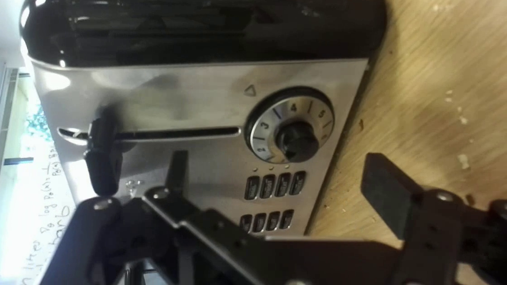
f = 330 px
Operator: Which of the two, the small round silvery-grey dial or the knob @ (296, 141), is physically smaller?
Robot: knob
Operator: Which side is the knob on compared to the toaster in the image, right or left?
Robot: right
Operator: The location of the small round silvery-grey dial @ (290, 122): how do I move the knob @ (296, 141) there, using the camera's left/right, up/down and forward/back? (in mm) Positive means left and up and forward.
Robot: 2, 10, 4
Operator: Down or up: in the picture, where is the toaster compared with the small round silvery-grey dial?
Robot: up
